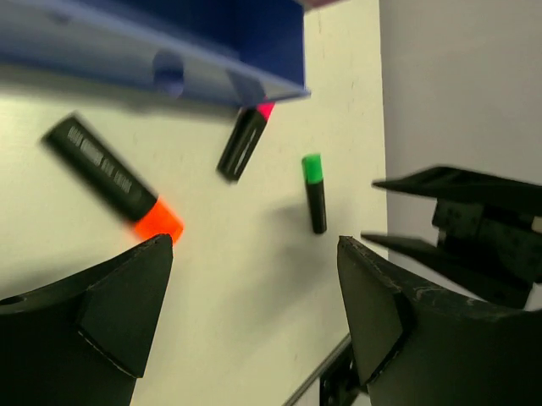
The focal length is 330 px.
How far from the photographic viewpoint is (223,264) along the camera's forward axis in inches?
11.95

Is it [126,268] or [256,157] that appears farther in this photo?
[256,157]

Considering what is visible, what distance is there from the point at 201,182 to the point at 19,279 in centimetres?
14.4

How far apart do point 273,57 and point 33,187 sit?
0.686ft

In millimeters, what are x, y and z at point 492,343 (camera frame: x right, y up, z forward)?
(34, -20, 49)

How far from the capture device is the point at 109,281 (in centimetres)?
9.1

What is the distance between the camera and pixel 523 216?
0.836 feet

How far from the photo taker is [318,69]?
448 mm

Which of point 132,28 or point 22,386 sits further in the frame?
point 132,28

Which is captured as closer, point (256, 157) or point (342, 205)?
point (256, 157)

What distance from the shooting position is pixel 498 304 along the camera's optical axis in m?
0.25

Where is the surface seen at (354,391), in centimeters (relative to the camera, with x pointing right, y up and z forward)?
(14.6, -30.2, 53.7)

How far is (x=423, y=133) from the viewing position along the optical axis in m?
0.68

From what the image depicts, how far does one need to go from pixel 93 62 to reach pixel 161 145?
7.8cm

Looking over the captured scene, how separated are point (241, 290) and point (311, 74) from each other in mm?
288

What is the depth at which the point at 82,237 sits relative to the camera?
20.3cm

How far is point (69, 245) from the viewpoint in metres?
0.20
